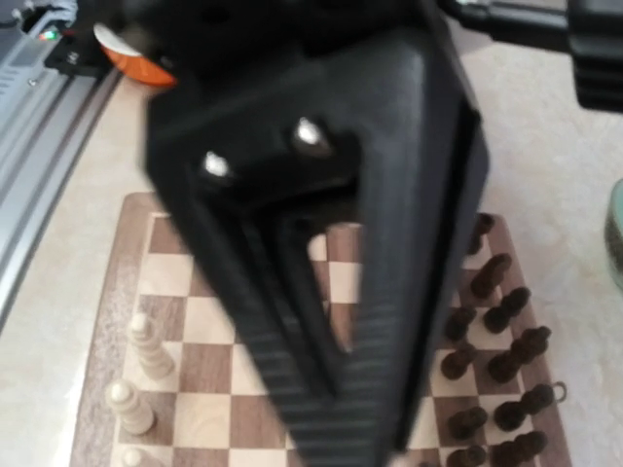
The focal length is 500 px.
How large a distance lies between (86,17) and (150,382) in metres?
0.223

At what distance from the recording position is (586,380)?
1.061ft

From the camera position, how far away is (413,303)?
83mm

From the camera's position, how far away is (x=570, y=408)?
1.017ft

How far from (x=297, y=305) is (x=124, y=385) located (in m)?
0.141

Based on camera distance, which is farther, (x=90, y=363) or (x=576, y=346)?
(x=576, y=346)

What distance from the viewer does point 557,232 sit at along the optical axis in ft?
1.334

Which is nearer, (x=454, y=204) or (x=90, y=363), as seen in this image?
(x=454, y=204)

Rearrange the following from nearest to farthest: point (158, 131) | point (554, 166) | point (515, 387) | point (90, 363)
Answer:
1. point (158, 131)
2. point (90, 363)
3. point (515, 387)
4. point (554, 166)

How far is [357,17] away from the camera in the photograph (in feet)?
0.253

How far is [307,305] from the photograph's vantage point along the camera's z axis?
0.117m

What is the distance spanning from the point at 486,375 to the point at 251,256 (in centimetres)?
23.9

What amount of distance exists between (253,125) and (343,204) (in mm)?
36

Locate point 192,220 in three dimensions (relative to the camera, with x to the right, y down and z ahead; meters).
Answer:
(-0.023, -0.003, 0.099)

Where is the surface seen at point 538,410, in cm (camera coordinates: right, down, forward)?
(12.4, 9.5, 24.4)

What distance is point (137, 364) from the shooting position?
0.271 meters

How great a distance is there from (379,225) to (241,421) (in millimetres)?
211

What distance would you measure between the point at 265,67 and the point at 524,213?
1.249 ft

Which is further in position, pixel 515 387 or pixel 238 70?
pixel 515 387

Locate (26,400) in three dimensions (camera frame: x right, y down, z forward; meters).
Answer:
(-0.171, 0.102, 0.271)

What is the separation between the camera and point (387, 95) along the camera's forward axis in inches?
3.11

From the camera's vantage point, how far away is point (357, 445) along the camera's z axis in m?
0.084

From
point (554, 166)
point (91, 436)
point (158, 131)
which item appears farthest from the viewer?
point (554, 166)
